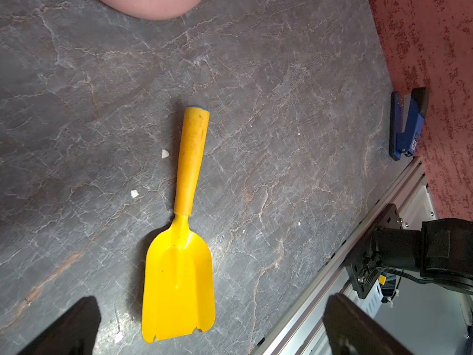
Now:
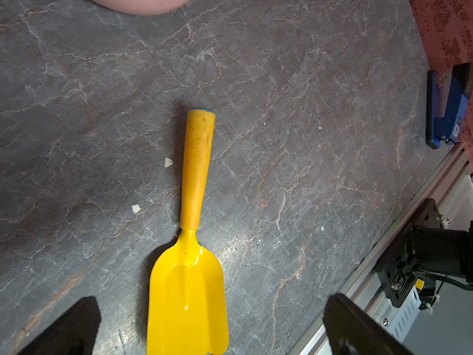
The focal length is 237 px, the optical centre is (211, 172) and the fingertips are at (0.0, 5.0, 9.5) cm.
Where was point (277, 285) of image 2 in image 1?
[258, 272]
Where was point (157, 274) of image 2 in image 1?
[151, 255]
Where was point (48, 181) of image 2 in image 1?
[55, 162]
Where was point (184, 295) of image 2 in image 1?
[175, 275]
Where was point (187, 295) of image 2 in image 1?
[178, 276]
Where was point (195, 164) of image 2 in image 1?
[190, 156]
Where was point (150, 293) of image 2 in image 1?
[145, 272]
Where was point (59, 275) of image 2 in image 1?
[61, 251]
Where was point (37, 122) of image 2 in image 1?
[47, 108]
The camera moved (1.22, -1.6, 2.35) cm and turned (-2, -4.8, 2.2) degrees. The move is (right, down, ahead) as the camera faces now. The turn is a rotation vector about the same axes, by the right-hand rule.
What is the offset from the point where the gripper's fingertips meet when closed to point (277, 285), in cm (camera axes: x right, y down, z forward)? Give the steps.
Match in image 1: (258, 272)
Lens distortion: small
Corrected for the turn = (258, 272) rotated by (2, 4.8, -2.2) degrees = (282, 262)
Disparity in y = 262 − 285 = -23 px
Pixels from centre = 262 − 172 = 90 px
Depth = (focal length × move down − pixels from centre × move ahead) / disparity = (237 × (-1.6) − 90 × 2.35) / (-23) = (-379.2 − 211.5) / (-23) = -590.7 / (-23) = 25.7 cm
Right of the camera ≈ 7.1 cm
Down from the camera ≈ 11.5 cm
Offset = (right, down, depth) − fingertips = (7.1, 11.5, 25.7) − (0.0, 5.0, 9.5) = (7.1, 6.5, 16.2) cm
Would the fingertips close on that exact spot? no
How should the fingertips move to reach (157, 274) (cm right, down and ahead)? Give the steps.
Match in image 1: (151, 255)
Lens distortion: small
Corrected for the turn = (151, 255) rotated by (2, 4.8, -2.2) degrees = (175, 246)
Disparity in y = 246 − 274 = -28 px
Pixels from centre = 246 − 172 = 74 px
Depth = (focal length × move down − pixels from centre × move ahead) / disparity = (237 × (-1.6) − 74 × 2.35) / (-28) = (-379.2 − 173.9) / (-28) = -553.1 / (-28) = 19.8 cm
Right of the camera ≈ -4.6 cm
Down from the camera ≈ 8.0 cm
Offset = (right, down, depth) − fingertips = (-4.6, 8.0, 19.8) − (0.0, 5.0, 9.5) = (-4.6, 3.0, 10.3) cm
Would the fingertips close on that exact spot? no
